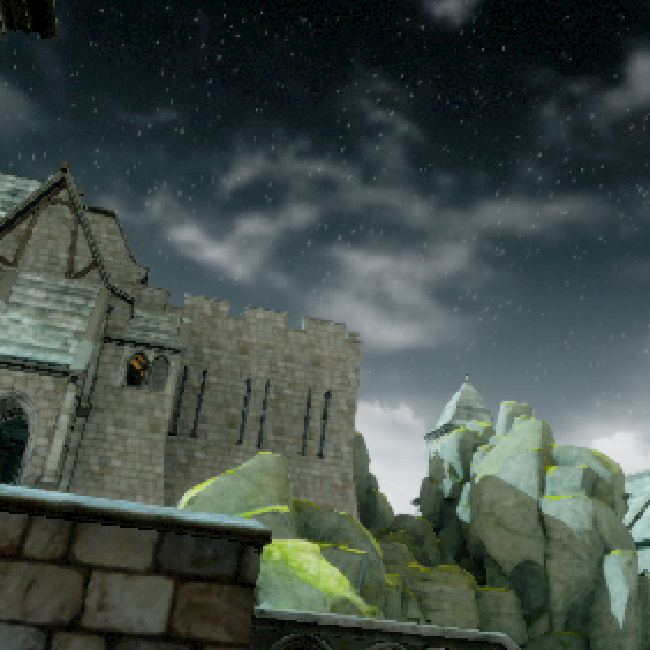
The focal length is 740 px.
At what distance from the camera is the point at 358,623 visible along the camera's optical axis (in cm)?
726

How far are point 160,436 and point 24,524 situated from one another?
1191 inches

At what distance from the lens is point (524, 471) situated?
3964 cm

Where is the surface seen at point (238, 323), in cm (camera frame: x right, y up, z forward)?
(-452, 10, 3898)

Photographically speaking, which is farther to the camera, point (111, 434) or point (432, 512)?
point (432, 512)

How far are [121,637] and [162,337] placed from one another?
32.5 m

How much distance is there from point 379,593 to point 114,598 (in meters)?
23.6

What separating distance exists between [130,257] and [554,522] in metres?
28.0

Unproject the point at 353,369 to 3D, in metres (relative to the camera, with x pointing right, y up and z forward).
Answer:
(1.58, -2.37, 39.69)

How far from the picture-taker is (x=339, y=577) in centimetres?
1736

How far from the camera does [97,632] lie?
13.0 feet

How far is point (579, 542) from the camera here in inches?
1420

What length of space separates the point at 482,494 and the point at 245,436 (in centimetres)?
1338

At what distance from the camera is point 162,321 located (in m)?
37.2

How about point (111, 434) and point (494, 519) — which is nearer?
point (111, 434)

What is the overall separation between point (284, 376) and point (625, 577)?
62.2ft

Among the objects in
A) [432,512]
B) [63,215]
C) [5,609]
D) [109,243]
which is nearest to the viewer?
[5,609]

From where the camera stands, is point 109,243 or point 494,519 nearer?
point 494,519

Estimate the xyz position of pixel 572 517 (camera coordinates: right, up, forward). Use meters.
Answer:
(12.29, -9.48, 36.56)

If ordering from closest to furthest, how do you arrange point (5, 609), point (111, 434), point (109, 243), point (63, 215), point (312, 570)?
point (5, 609), point (312, 570), point (111, 434), point (63, 215), point (109, 243)

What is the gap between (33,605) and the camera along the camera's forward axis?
394cm

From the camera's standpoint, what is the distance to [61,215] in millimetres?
35866

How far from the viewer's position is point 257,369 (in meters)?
38.4
